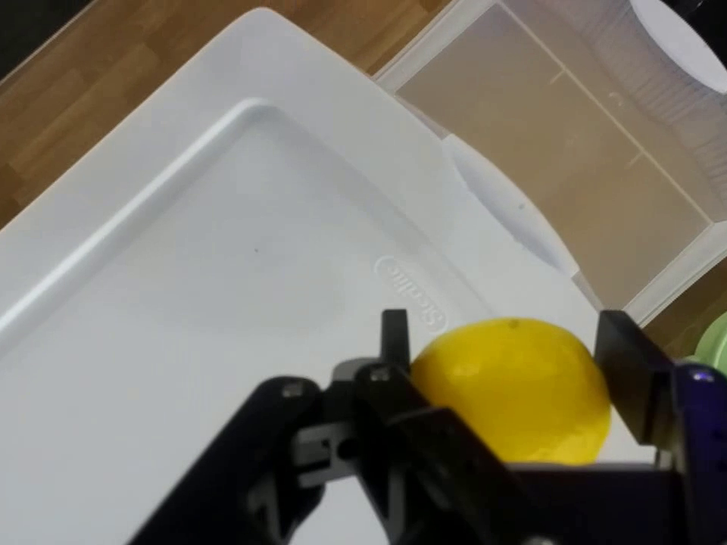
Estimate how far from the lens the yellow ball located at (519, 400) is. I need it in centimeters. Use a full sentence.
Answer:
In this image, the depth of the yellow ball located at (519, 400) is roughly 14.4cm.
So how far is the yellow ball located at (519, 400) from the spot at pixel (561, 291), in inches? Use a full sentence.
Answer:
The yellow ball located at (519, 400) and the spot at pixel (561, 291) are 3.6in apart.
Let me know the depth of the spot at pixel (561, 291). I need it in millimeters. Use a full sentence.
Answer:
The depth of the spot at pixel (561, 291) is 222mm.
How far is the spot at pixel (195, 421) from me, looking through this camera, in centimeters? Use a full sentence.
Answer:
The camera sees the spot at pixel (195, 421) at a depth of 23.6cm.
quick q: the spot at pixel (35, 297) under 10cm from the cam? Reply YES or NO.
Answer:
NO
